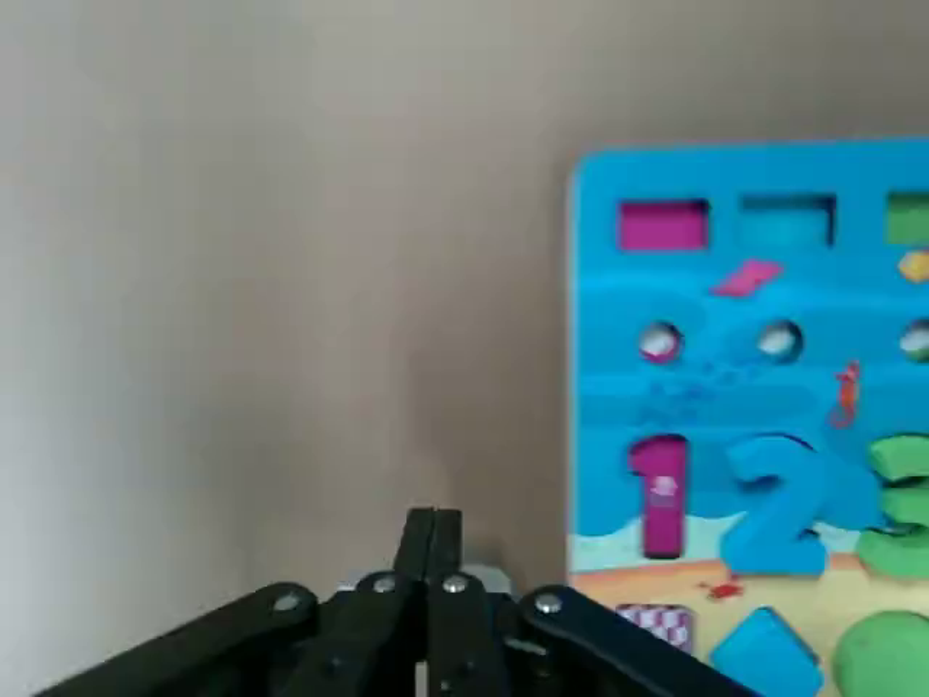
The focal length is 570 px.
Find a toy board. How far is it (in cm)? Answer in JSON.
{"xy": [749, 279], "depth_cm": 15.4}
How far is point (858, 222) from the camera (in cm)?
15.0
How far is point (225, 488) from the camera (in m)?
0.186
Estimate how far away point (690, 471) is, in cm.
16.3
